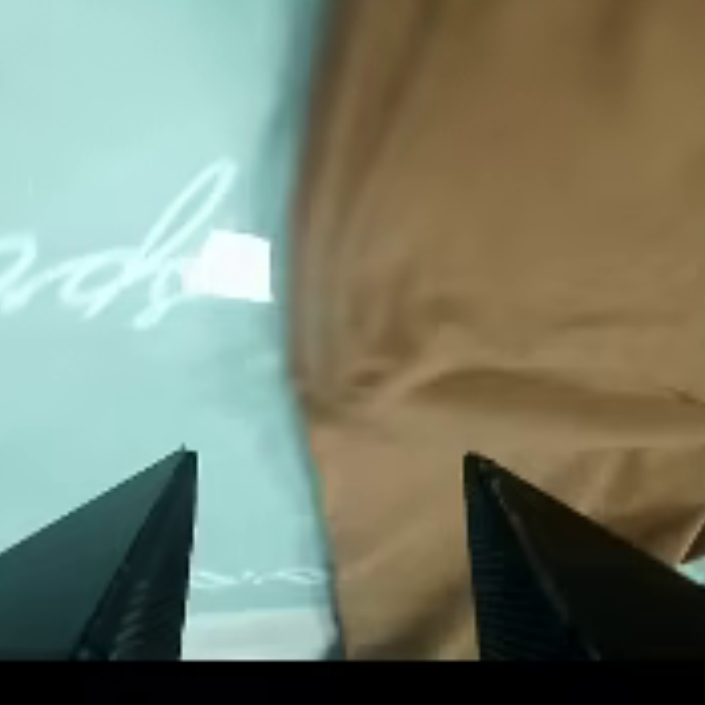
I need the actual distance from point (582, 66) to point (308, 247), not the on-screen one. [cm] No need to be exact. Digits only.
7

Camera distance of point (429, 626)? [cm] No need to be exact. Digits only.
38

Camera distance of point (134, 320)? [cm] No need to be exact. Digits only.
22

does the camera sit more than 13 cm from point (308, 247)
yes

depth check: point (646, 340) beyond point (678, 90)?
yes

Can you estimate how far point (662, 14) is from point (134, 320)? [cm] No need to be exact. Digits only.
14

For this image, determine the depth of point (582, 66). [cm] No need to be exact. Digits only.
22

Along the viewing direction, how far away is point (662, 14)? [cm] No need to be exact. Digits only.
22

